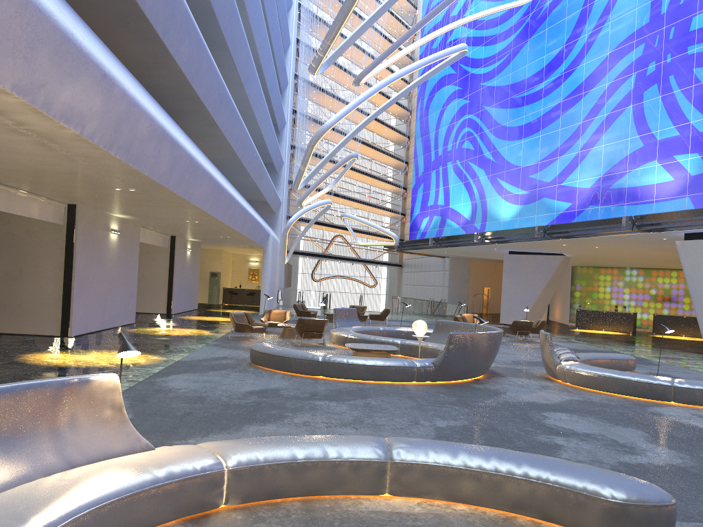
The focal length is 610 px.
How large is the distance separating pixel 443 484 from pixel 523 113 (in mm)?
28502

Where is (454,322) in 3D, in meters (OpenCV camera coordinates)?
(2.59, 0.95, 15.26)

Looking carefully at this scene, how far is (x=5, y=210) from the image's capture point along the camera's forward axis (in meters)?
12.8

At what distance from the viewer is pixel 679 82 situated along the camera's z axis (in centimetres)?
2174

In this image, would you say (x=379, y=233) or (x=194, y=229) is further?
(x=379, y=233)

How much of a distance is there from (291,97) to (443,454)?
40320 mm

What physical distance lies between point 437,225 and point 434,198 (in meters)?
1.84

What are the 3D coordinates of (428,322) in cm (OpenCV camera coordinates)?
(400, 198, 3181)

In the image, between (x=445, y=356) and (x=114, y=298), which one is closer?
(x=445, y=356)

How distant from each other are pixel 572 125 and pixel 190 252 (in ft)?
60.8

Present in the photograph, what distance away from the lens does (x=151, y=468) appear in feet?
14.1

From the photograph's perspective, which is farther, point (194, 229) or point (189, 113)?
point (194, 229)

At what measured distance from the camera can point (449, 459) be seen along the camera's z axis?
5034 millimetres

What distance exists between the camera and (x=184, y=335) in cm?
1775

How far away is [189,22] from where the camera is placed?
38.4 feet

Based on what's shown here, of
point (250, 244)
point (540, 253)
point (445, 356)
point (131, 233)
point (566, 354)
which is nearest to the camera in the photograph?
point (445, 356)

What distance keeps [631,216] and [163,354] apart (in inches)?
652

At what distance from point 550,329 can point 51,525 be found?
30.6 metres

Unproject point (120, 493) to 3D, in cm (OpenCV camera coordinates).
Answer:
(-148, 134, 390)

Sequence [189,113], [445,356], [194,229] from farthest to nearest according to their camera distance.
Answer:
[194,229], [189,113], [445,356]

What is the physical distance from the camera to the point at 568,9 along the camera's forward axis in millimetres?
27588

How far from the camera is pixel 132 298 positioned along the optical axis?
2060 cm

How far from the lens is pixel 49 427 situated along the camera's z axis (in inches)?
167
